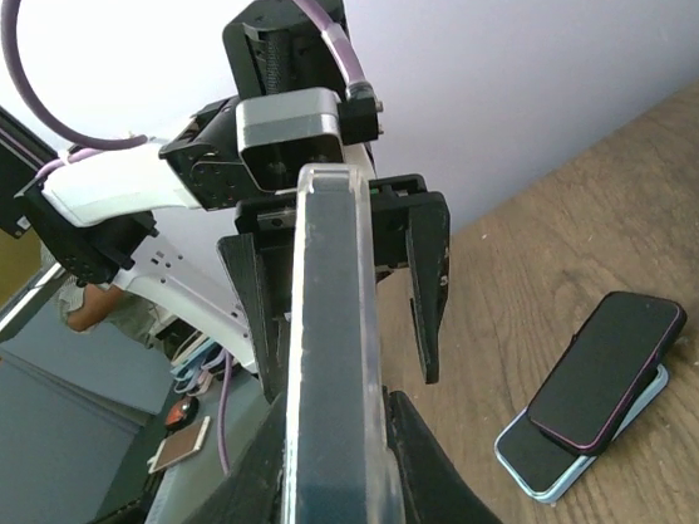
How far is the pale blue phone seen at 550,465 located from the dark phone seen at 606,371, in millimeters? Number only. 92
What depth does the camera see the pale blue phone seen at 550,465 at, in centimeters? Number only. 40.2
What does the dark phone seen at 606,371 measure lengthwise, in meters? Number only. 0.153
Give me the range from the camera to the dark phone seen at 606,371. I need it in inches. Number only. 16.1
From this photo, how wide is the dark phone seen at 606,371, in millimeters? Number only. 73
